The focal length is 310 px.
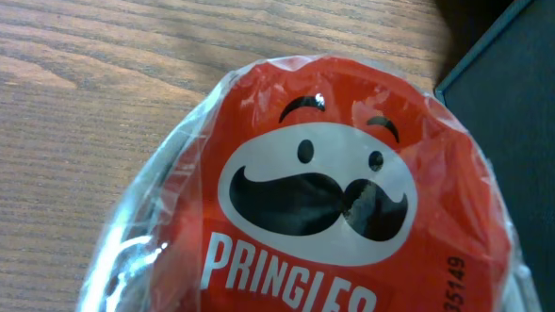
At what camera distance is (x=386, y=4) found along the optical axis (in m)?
0.20

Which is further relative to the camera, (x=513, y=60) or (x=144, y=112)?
(x=144, y=112)

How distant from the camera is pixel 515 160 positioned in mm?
119

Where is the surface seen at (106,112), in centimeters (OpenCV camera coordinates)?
(-8.5, -2.2, 15.5)

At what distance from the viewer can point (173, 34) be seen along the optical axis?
176mm

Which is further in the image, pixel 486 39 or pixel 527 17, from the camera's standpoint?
pixel 486 39

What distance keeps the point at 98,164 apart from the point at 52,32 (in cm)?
8.6

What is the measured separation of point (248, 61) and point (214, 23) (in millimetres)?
34

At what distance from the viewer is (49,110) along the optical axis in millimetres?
153

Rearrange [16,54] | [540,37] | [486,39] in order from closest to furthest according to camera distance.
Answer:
[540,37]
[486,39]
[16,54]

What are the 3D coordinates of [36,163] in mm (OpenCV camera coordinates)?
(-111, 3, 143)

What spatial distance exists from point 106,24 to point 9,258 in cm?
12.6

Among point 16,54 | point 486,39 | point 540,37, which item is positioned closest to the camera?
point 540,37

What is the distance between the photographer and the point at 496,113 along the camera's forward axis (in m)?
0.13

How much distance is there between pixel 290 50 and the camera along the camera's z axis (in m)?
0.18

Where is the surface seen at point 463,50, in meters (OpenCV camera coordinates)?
(0.118, -0.067, 0.189)

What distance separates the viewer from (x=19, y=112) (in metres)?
0.15

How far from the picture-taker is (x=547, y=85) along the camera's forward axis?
0.352ft

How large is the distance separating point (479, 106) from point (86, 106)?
0.630ft

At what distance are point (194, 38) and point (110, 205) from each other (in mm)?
101

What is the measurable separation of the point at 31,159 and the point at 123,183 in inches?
1.74

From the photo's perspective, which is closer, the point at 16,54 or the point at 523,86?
the point at 523,86

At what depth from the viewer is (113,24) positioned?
176mm
